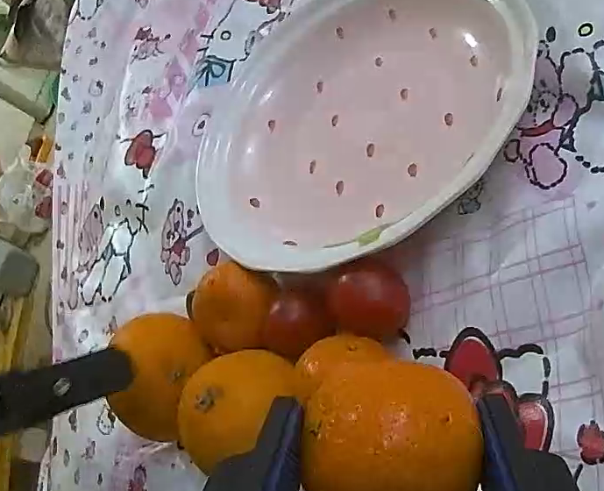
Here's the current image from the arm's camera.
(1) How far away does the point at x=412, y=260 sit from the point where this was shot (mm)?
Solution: 224mm.
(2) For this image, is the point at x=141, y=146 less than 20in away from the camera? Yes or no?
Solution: Yes
